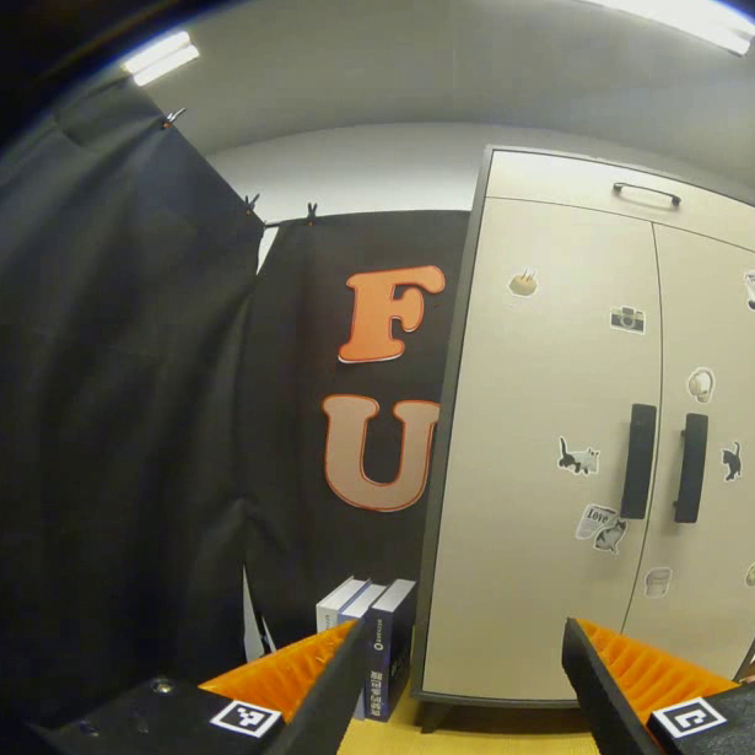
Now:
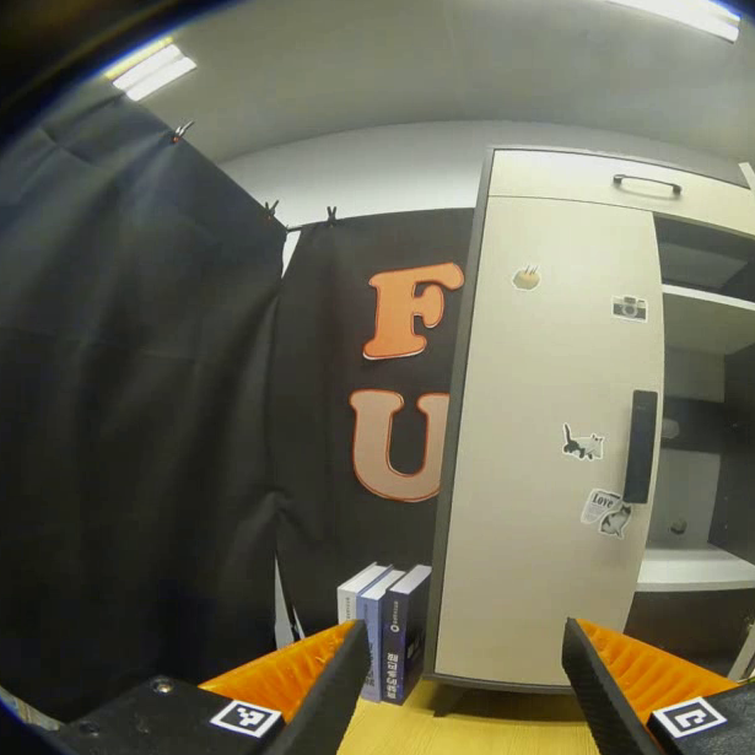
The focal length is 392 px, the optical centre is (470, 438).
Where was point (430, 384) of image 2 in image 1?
[407, 391]
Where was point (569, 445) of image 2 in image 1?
[564, 458]
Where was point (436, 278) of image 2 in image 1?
[416, 280]
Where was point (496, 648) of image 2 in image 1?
[486, 666]
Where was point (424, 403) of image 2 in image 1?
[400, 410]
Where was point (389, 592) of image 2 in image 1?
[372, 609]
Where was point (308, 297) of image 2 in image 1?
[283, 296]
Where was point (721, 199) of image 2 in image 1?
[717, 211]
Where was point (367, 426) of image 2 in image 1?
[340, 432]
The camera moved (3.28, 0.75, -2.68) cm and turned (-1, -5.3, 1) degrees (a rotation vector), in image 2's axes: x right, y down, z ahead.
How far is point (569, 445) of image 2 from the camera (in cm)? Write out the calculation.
Same point in image 1: (564, 458)
Lens distortion: small
Without the rotation = (564, 458) rotated by (1, 5.3, -1) degrees = (604, 450)
Disparity in x = 604 - 569 = 35 px
Pixels from centre = 604 - 470 = 134 px
Depth = (focal length * move right - pixels from centre * move ahead) / disparity = (392 * 3.28 - 134 * (-2.68)) / 35 = (1285.76 - (-359.12)) / 35 = 1644.88 / 35 = 47.0 cm
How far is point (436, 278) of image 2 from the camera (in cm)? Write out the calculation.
Same point in image 1: (416, 280)
Lens distortion: too large to triangulate
Estimated depth ~ 105.9 cm
